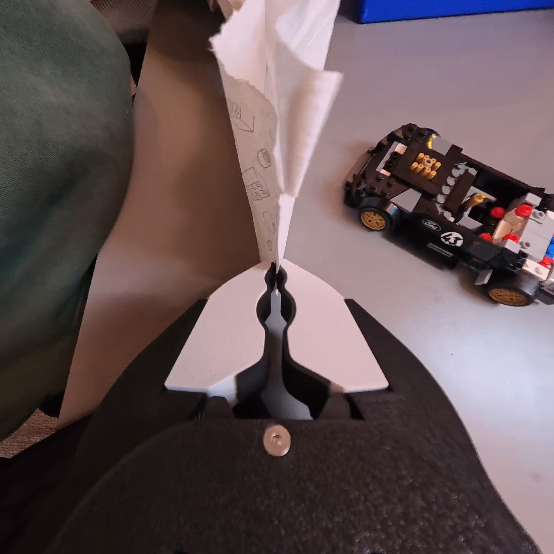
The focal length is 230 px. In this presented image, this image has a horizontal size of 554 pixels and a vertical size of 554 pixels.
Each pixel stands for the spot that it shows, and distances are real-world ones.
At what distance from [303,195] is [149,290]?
0.136m

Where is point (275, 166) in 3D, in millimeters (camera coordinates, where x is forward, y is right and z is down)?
(84, -1, -40)

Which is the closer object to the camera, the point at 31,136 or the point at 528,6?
the point at 31,136

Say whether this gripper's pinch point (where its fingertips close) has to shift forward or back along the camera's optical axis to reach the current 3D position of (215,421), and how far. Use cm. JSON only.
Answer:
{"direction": "back", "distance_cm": 9.2}

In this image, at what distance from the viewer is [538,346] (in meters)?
0.152

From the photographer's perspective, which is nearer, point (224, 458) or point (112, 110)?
point (224, 458)

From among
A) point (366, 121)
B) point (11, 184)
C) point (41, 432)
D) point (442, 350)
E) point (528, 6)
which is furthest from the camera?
point (41, 432)

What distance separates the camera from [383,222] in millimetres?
162

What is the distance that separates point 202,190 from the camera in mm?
187

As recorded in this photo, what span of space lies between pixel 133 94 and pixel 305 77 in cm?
23.2

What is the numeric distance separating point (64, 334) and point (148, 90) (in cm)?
22.1

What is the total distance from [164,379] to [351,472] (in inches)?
2.03

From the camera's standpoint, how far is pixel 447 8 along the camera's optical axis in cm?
22.6

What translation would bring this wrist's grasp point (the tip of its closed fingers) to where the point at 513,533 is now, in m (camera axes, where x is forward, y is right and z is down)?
(-0.103, 0.042, 0.053)

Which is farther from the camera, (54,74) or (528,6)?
(528,6)

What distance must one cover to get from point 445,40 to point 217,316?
33.6 cm

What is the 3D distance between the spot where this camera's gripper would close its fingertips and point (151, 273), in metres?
0.095

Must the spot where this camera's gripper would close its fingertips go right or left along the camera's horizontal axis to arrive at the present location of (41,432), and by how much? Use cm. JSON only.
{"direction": "left", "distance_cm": 78.0}

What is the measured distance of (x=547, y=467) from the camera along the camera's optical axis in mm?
135

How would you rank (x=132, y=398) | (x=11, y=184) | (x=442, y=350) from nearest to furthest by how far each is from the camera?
1. (x=132, y=398)
2. (x=11, y=184)
3. (x=442, y=350)

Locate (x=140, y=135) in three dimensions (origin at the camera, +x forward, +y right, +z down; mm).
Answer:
(202, -119, -123)

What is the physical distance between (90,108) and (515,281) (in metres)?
0.294

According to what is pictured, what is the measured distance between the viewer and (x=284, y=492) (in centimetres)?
4.2

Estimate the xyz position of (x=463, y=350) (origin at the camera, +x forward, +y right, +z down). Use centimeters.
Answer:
(15.2, 12.3, 4.8)

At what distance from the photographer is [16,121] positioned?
11.9 cm

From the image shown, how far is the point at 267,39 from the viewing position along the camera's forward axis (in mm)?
82

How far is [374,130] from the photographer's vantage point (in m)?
0.200
